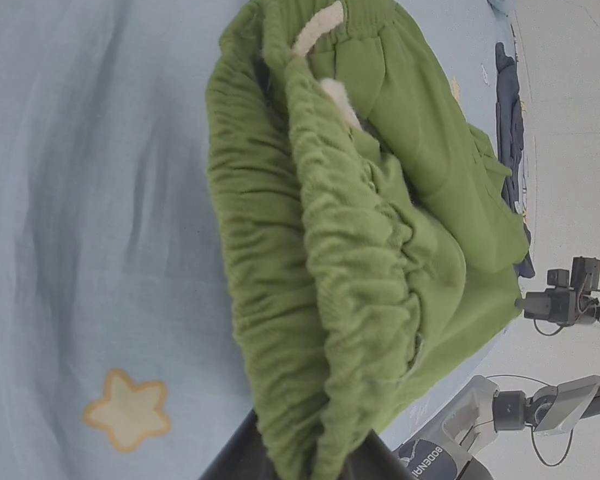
- How much is the distance from the point at (120, 462) to the point at (82, 146) in inches?
- Looks like 4.8 inches.
- Give the depth of the point at (131, 98) relative to the camera. Answer in inches.
- Its depth is about 3.4 inches.
- From this vantage point, how far off is the point at (466, 397) in inches?
- I'd say 17.4 inches.
- In this picture, how far from the camera is the point at (82, 146) in inches?
- Looks like 3.1 inches.
